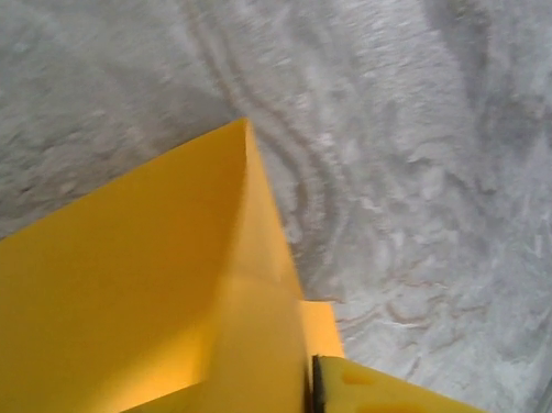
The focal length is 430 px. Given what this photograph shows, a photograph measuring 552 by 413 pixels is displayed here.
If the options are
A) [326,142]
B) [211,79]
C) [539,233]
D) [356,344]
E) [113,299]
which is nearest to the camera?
[113,299]

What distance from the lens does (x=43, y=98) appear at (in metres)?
0.078

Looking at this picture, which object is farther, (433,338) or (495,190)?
(495,190)

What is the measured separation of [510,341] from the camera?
0.336m

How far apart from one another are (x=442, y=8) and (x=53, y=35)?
6.43 inches

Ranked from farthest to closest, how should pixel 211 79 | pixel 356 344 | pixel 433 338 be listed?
pixel 433 338 > pixel 356 344 > pixel 211 79

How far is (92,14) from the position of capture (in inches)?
3.26

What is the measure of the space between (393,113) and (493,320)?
8.02 inches

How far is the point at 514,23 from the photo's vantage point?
0.835 feet

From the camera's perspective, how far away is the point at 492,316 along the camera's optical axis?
0.951 feet

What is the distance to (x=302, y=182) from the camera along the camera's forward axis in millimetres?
131

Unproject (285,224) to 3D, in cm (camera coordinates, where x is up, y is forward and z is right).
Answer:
(-0.5, 12.7, 0.3)

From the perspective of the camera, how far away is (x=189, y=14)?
97 mm

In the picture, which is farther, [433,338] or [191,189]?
[433,338]

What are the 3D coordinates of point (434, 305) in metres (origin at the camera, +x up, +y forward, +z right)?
(-0.051, 0.215, 0.081)

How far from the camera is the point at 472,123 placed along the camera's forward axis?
223 millimetres

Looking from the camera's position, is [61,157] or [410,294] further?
[410,294]

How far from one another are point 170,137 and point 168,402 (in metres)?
0.055

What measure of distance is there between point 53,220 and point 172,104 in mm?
35

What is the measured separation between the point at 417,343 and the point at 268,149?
13.7 cm

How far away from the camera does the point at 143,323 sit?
2.87 inches

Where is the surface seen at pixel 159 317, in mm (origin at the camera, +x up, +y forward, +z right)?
(-19, 75, -20)

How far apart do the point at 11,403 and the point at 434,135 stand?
18.1cm
